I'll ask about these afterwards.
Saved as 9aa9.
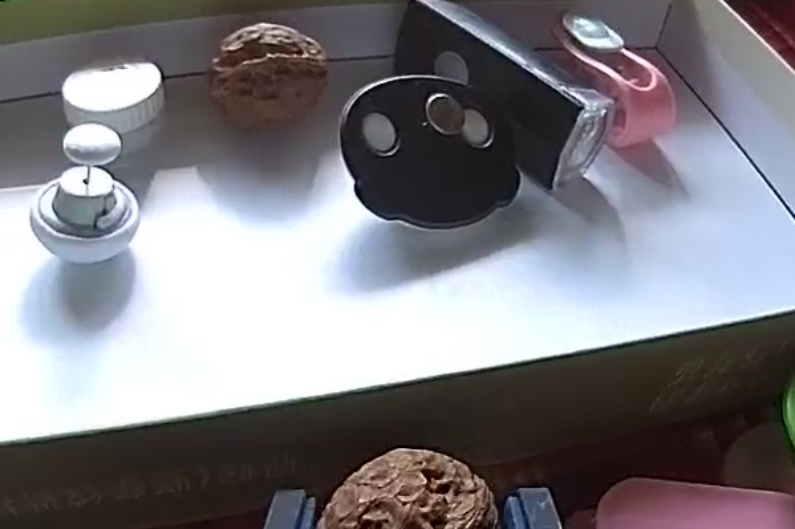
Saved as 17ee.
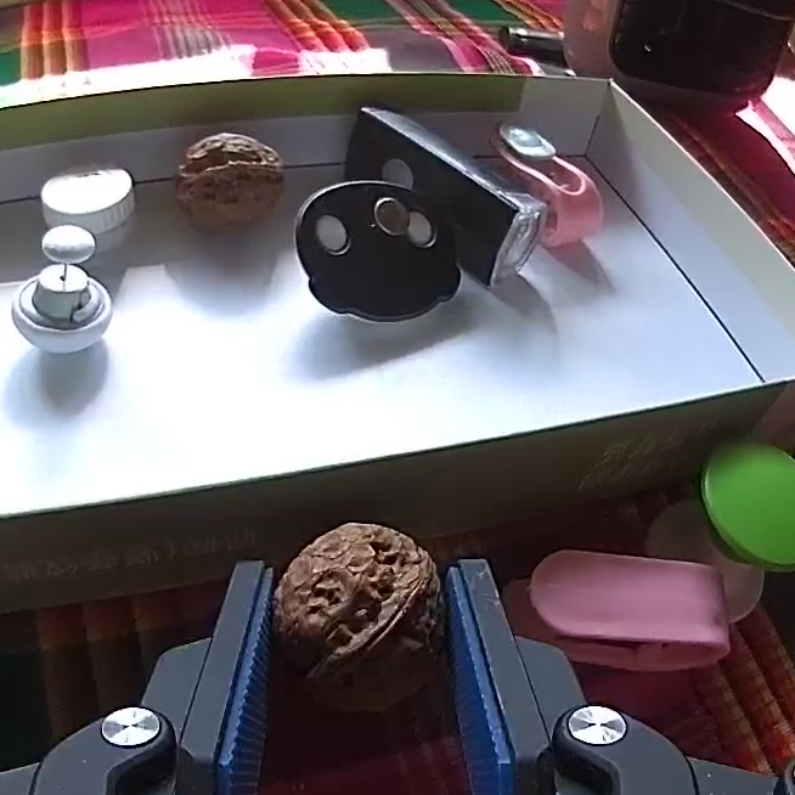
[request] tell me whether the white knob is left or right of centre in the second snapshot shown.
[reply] left
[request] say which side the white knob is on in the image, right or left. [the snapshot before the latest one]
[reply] left
